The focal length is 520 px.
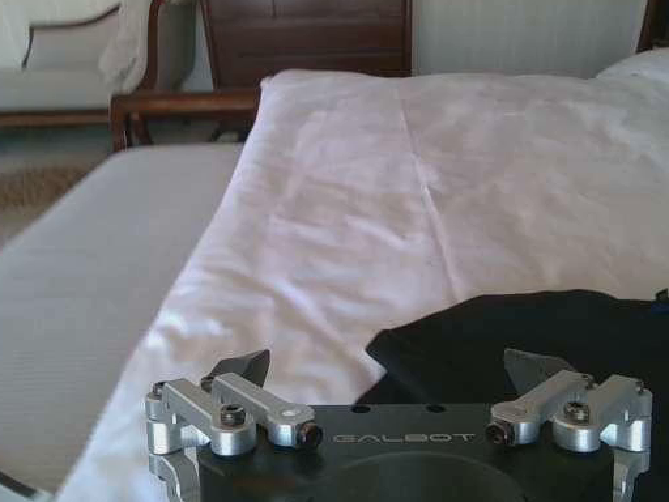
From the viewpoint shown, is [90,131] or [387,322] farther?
[90,131]

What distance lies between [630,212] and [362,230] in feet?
1.156

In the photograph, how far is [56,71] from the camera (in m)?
2.997

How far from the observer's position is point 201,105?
157.0 cm

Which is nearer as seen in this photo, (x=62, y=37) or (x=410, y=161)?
(x=410, y=161)

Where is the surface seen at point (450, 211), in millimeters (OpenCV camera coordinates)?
(148, -51, 654)

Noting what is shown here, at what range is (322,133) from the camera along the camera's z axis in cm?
100.5

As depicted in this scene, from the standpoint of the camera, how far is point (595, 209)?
25.95 inches

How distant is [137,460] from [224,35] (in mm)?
2884

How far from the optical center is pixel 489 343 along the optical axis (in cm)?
42.2

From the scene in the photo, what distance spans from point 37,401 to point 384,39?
8.798 ft

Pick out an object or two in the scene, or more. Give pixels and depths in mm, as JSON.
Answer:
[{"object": "bed sheet", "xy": [463, 182], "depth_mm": 746}, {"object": "shirt", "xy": [580, 340], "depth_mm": 416}]

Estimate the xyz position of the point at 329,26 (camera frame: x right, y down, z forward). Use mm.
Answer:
(-24, -1244, 2839)

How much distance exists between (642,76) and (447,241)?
4.176ft

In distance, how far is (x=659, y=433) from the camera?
344 millimetres

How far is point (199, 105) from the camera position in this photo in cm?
157.0

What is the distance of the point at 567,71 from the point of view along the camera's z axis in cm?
336.8

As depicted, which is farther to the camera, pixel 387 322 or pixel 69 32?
pixel 69 32
